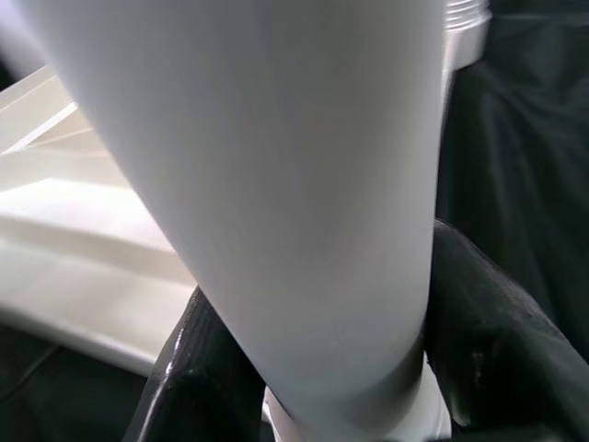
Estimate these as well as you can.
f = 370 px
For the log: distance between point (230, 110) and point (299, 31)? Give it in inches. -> 0.5 inches.
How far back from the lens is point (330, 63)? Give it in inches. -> 1.7 inches.
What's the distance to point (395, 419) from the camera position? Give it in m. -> 0.071 meters.
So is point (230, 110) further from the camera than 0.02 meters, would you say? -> Yep.
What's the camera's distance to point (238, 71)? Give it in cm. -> 4.3 centimeters.
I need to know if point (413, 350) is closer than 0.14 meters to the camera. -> Yep.
